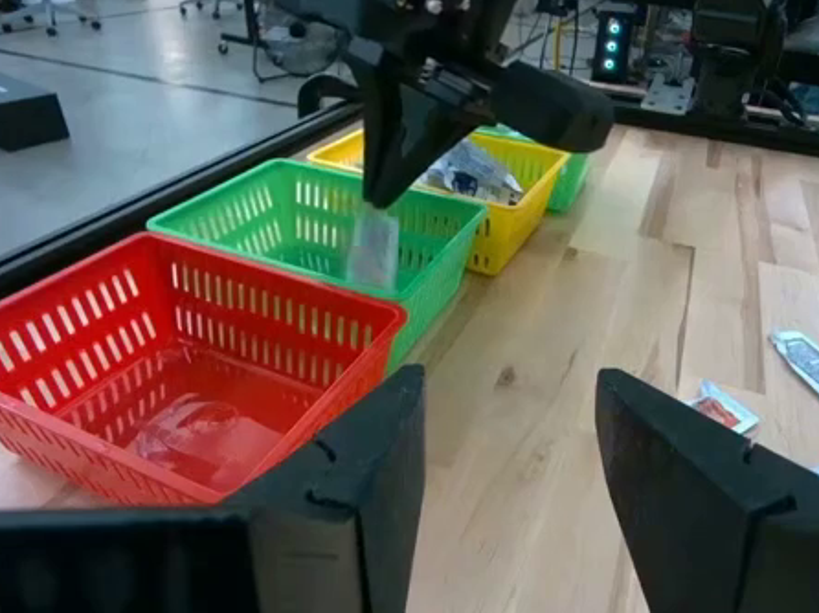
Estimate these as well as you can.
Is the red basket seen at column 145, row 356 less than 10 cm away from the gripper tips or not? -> No.
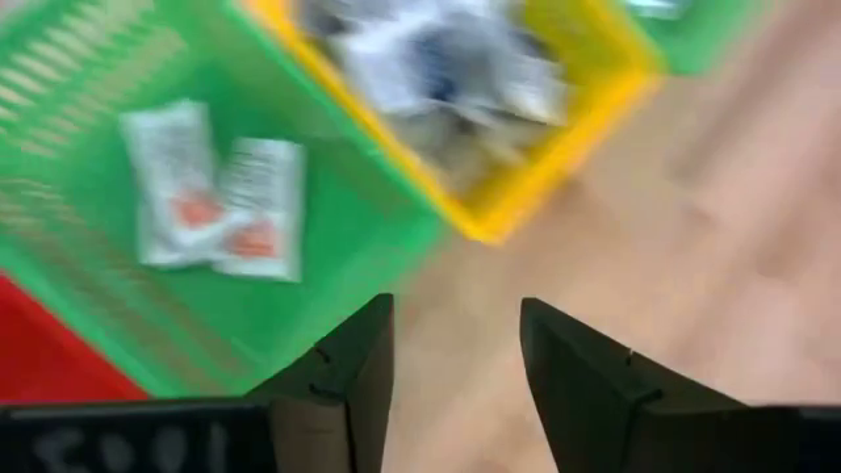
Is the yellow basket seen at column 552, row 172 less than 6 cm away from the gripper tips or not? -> No.
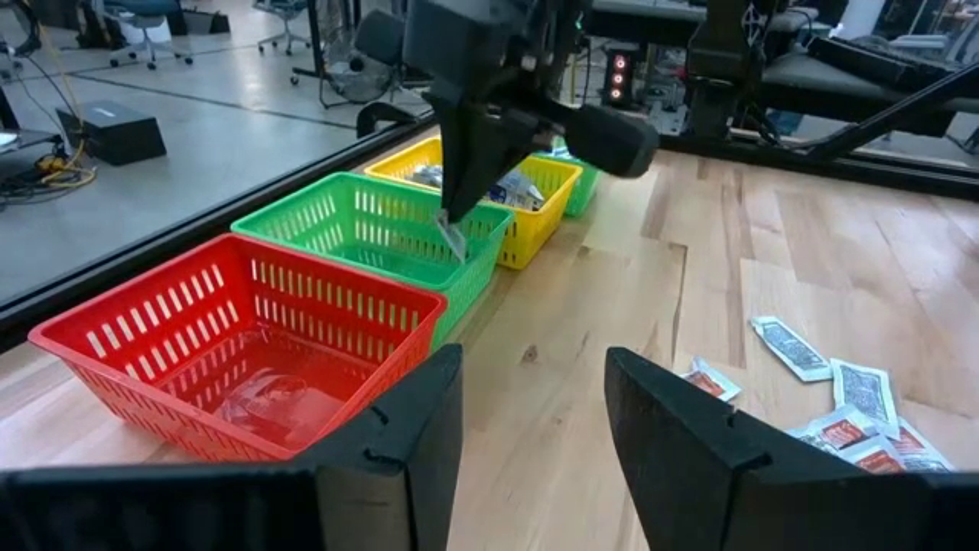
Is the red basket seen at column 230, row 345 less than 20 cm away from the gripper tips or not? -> No.
